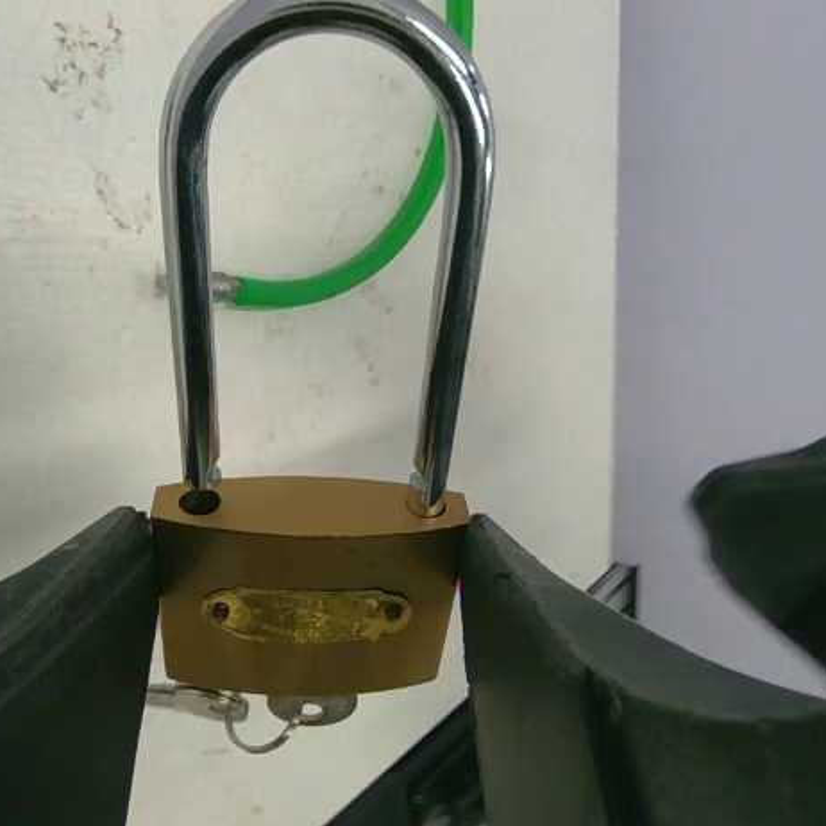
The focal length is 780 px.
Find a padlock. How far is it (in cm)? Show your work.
Position in the image: (306, 562)
Opposite edges: (174, 344), (465, 351)
Apparent span = √((465 - 174)² + (351 - 344)²) = 291 px
Physical span ≈ 4.5 cm
Distance from the camera = focal length · physical span / apparent span = 780 · 4.5 / 291 = 12.1 cm
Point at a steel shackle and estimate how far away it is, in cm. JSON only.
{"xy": [217, 63], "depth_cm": 9.9}
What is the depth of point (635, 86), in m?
0.674
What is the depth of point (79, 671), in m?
0.097
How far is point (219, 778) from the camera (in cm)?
33.2
